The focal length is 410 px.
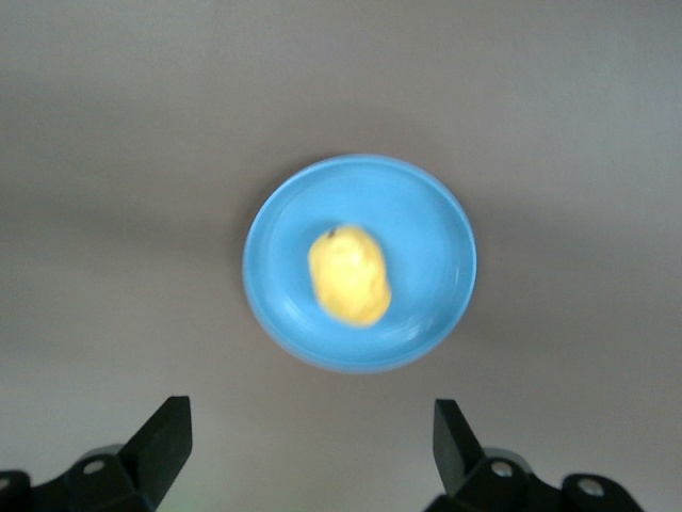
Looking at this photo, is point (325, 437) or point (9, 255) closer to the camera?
point (9, 255)

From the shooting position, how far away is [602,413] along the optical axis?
16.95 inches

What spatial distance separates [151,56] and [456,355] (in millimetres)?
371

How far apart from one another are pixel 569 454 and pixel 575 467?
22 mm

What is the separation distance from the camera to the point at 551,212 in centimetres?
35.2

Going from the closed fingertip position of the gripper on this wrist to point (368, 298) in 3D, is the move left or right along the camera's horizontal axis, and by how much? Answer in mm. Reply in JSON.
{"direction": "right", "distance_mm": 30}

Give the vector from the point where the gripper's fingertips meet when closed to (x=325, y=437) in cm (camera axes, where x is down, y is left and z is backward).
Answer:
(13.6, 0.9, -28.4)

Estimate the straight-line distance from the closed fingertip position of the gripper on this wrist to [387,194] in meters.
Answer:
0.214

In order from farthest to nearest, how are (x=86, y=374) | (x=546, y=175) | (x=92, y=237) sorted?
1. (x=86, y=374)
2. (x=92, y=237)
3. (x=546, y=175)

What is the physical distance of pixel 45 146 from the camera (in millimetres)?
336

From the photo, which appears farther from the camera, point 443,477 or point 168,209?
point 168,209

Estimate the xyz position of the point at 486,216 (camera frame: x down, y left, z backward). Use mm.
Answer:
(-36, -123, -354)

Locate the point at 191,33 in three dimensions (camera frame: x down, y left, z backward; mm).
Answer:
(-167, 114, -305)

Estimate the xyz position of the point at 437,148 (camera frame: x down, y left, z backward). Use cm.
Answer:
(-8.8, -7.6, -33.4)

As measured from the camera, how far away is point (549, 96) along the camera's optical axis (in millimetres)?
318

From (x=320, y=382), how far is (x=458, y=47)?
1.067 ft

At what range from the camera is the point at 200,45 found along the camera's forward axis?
1.010ft

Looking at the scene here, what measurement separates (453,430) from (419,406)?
1.072ft

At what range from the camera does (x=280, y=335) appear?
38.6 centimetres

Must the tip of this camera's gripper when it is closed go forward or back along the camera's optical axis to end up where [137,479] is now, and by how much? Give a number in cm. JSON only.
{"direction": "back", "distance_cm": 5.1}

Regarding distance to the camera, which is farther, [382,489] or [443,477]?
[382,489]

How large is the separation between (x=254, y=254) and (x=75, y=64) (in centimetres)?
19.9

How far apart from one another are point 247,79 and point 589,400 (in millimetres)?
450

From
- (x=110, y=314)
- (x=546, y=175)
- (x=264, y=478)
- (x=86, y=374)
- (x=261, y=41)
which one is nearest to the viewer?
(x=261, y=41)

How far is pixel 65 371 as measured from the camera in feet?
1.376

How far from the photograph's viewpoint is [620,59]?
0.308 meters

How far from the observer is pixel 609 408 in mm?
428
